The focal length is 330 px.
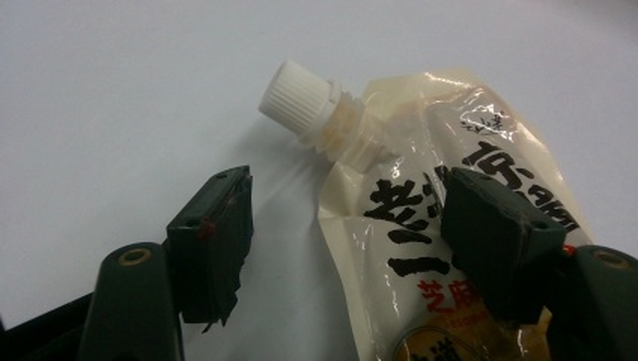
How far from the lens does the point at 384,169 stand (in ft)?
0.304

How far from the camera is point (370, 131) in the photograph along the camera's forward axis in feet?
0.302

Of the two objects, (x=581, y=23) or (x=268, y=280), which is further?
(x=581, y=23)

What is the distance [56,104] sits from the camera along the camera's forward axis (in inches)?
5.04

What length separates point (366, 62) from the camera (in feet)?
0.462

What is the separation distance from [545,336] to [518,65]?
0.387ft

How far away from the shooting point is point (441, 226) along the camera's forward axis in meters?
0.085

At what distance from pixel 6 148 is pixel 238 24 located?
0.337 feet

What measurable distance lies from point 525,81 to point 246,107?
117 mm

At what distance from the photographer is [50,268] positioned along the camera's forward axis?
9.8 cm

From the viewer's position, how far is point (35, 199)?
0.109 metres

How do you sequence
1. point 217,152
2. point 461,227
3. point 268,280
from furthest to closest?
point 217,152 → point 268,280 → point 461,227

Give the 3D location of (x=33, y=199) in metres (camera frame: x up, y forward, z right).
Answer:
(-0.006, 0.109, -0.096)

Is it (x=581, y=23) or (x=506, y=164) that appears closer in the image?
(x=506, y=164)

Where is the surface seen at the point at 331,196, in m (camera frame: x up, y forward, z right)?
(-0.004, 0.094, 0.004)

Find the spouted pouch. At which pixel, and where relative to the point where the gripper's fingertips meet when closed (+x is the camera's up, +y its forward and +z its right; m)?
(422, 226), offset (-0.004, -0.029, 0.017)

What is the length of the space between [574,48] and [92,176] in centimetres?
20.5

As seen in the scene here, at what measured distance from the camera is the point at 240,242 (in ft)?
0.267
